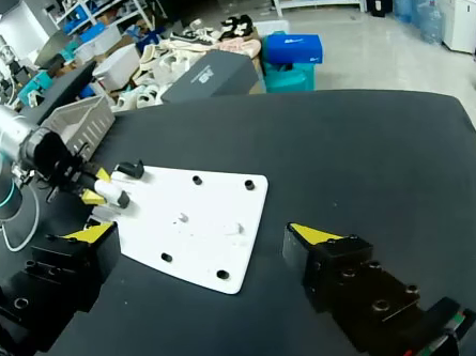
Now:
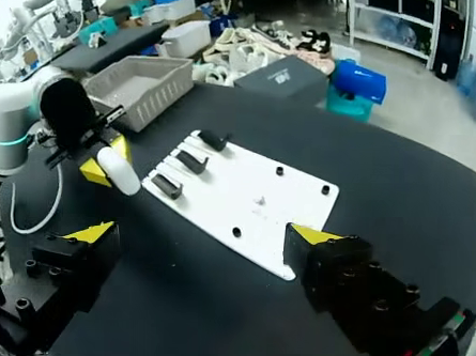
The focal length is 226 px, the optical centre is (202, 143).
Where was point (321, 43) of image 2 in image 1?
[242, 26]
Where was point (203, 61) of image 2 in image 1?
[134, 85]
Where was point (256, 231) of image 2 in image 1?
[185, 251]
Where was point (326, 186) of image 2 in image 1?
[249, 180]
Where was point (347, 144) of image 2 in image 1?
[269, 124]
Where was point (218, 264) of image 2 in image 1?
[160, 292]
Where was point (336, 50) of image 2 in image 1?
[263, 28]
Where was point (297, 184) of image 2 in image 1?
[218, 187]
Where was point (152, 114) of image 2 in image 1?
hidden
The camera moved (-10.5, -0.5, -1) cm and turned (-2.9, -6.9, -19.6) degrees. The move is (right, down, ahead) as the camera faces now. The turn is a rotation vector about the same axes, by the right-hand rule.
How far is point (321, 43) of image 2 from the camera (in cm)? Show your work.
In image 1: (242, 26)
Lens distortion: too large to triangulate
Estimated depth ≈ 107.4 cm
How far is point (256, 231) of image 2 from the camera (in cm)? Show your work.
In image 1: (185, 251)
Lens distortion: too large to triangulate
Estimated depth ≈ 28.4 cm
